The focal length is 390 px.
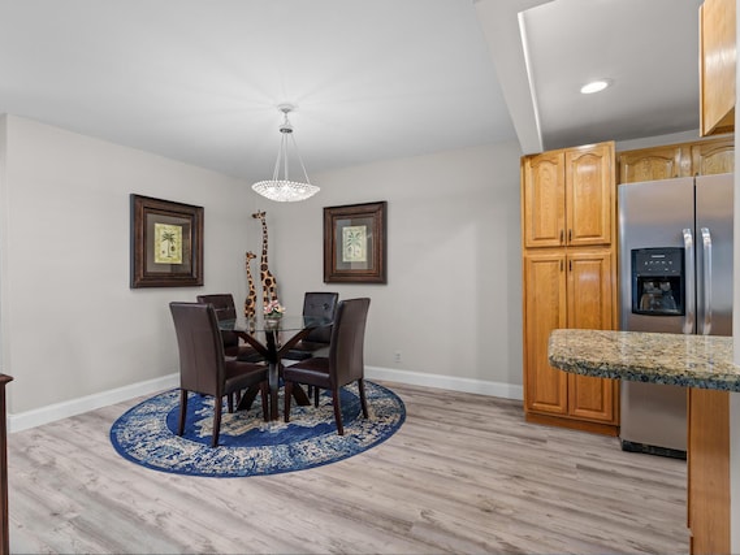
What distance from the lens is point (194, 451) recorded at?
2.52m

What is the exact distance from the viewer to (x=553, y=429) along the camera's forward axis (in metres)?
3.01

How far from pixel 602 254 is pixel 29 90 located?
4.11 metres

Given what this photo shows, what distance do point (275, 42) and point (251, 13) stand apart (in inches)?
9.6

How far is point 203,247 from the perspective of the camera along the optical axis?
4.40 meters

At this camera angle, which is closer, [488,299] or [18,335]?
[18,335]

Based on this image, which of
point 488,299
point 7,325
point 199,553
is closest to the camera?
point 199,553

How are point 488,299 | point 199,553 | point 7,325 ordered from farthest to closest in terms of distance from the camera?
point 488,299 > point 7,325 > point 199,553

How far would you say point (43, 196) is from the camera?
3.04 metres

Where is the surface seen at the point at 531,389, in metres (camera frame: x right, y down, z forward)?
(1.26, 0.88, 3.14)

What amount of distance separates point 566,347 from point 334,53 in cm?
192

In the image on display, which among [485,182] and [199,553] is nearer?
[199,553]

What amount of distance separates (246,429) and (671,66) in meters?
3.53

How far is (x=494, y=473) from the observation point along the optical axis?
2318 mm

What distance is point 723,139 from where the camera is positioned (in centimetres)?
271

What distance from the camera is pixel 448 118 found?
10.4ft

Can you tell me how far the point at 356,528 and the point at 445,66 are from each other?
253 cm

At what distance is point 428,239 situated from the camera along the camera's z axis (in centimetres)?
413

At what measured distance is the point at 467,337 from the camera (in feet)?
12.9

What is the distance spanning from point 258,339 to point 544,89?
9.03 ft

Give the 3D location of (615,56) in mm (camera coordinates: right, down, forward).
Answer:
(1289, -1164, 2127)

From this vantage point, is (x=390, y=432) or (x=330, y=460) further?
(x=390, y=432)

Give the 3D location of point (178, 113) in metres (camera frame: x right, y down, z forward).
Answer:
(-1.47, -1.26, 2.94)
